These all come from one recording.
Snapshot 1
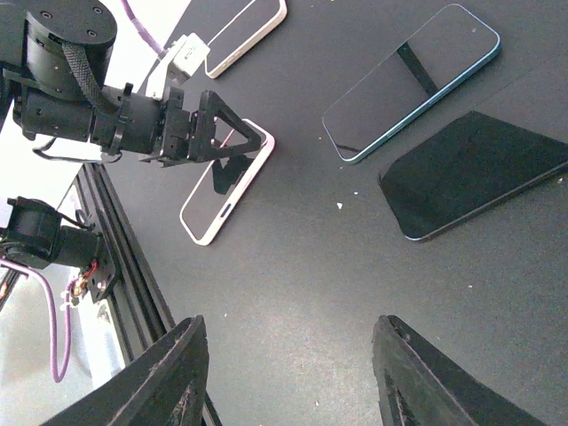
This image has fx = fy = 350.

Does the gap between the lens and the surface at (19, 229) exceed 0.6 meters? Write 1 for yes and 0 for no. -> 0
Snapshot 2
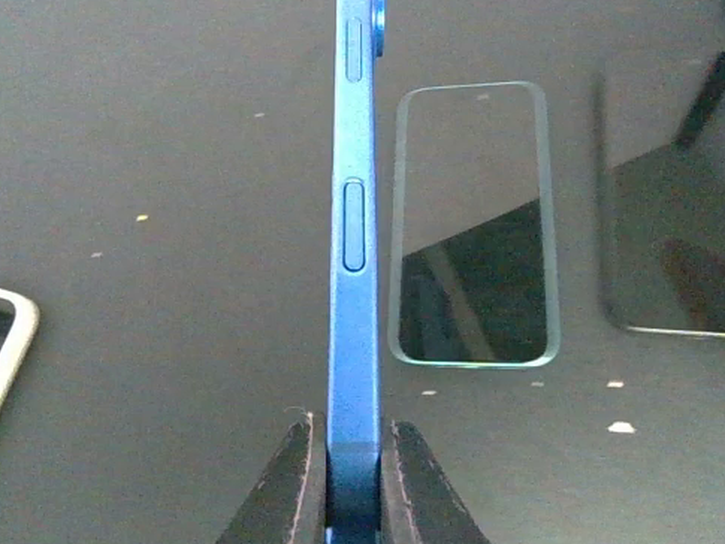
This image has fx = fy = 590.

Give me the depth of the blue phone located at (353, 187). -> 0.099 meters
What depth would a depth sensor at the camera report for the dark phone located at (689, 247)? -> 0.262 meters
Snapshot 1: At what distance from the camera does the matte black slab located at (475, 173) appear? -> 0.235 meters
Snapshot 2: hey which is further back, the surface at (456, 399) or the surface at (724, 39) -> the surface at (724, 39)
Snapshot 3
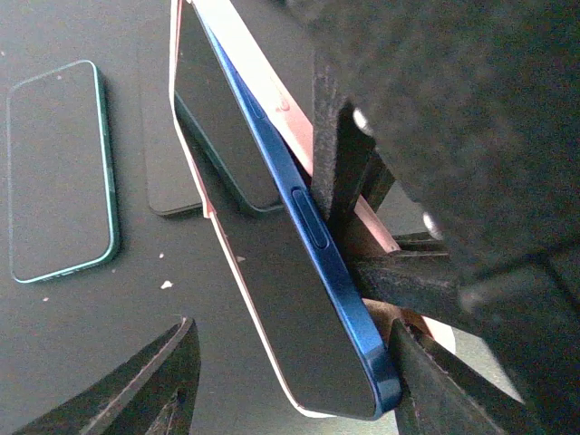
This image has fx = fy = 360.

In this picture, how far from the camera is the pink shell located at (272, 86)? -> 0.101 meters
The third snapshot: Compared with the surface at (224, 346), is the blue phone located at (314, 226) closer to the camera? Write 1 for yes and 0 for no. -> 1
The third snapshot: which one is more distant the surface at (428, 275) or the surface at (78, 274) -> the surface at (78, 274)
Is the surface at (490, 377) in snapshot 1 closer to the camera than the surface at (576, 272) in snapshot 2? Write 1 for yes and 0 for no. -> 1
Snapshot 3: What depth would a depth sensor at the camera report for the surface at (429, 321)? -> 0.085 meters
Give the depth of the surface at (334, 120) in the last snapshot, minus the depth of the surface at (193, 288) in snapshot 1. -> -0.335 meters
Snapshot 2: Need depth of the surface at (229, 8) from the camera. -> 0.374 meters
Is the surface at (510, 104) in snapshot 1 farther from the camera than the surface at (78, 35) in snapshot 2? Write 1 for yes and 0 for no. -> 0
